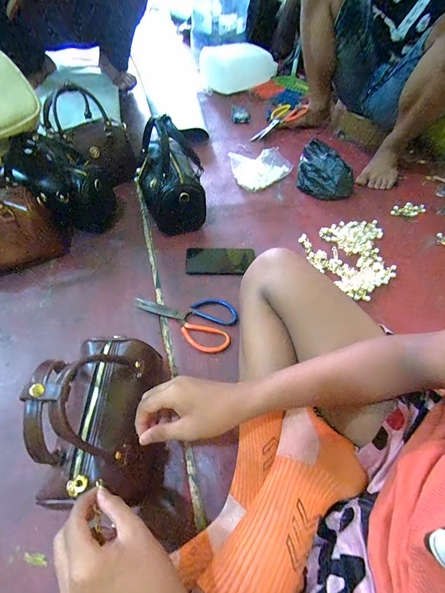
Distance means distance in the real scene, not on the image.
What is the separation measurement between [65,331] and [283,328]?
453 millimetres

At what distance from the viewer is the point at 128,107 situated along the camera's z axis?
3.976ft

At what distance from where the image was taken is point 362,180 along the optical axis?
3.025 ft

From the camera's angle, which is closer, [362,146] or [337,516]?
[337,516]

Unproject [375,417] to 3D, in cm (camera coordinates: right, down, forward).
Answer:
(20.1, 15.9, 36.4)

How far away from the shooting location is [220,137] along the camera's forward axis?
104.4 centimetres

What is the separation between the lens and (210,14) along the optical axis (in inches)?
53.78

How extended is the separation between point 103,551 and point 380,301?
650 mm

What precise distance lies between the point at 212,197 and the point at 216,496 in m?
0.72

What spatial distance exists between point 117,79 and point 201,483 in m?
1.57

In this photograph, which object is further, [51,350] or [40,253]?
[40,253]

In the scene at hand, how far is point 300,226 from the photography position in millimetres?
771

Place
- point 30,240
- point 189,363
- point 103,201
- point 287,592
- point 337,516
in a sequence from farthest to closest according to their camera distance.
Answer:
point 103,201 → point 30,240 → point 189,363 → point 337,516 → point 287,592

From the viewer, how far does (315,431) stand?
39.0 cm

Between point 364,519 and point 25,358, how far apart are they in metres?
0.62

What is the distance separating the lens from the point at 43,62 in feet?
4.17

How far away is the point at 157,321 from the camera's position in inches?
23.31

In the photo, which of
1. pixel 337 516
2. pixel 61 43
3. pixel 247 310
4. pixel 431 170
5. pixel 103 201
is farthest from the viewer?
pixel 61 43

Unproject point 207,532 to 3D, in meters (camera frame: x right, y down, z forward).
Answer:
(-0.020, 0.316, 0.370)

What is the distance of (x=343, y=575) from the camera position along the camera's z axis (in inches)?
12.16

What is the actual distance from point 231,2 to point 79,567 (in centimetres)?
191.7

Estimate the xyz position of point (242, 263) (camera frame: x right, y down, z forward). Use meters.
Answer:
(0.048, -0.079, 0.660)

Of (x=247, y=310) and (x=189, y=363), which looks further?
(x=189, y=363)
